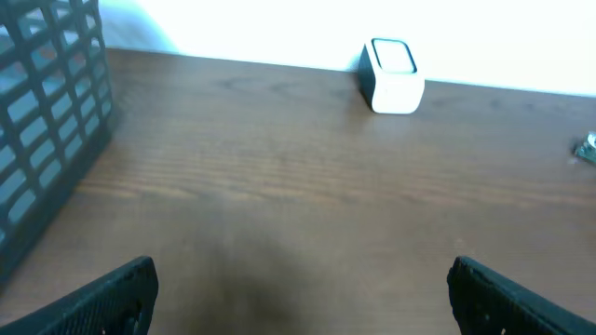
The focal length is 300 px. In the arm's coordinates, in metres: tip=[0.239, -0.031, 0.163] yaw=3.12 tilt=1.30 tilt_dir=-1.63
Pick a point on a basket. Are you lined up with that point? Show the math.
Basket: at (57, 113)
Spot straight below the gripper: below the image
Gap right in the image ≈ -0.195 m
Gap up in the image ≈ 0.169 m
Image right, in the arm's axes = (cos(yaw), sin(yaw)) = (cos(3.12), sin(3.12)) = (-1.000, 0.022)
Image up, in the arm's axes = (-sin(yaw), cos(yaw)) = (-0.022, -1.000)
Move = gap right × image right + gap up × image up = -0.195 × (-1.000, 0.022) + 0.169 × (-0.022, -1.000) = (0.191, -0.173) m
Target = tip + move = (0.239, -0.031) + (0.191, -0.173) = (0.430, -0.204) m
Length of the move = √(0.191² + (-0.173)²) = 0.258 m
Lined up (within 0.02 m)? 0.258 ≥ 0.02, so no
